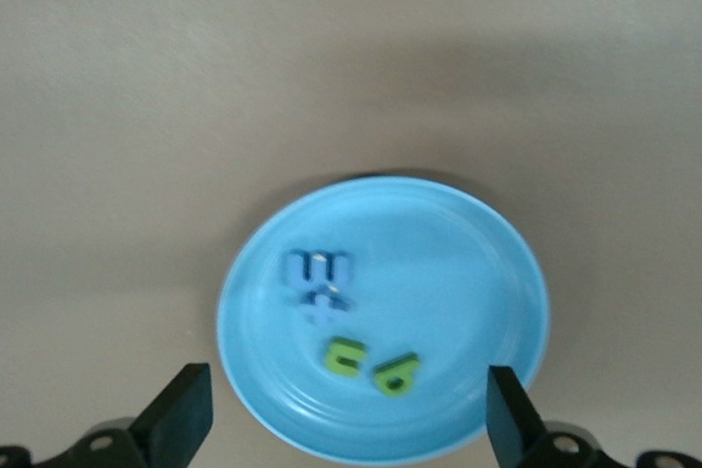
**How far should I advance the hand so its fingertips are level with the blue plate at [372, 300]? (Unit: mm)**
139

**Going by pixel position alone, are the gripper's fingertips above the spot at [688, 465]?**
Yes.

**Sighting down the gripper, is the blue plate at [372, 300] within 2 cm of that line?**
Yes.

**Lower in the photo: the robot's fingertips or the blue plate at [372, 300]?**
The robot's fingertips.

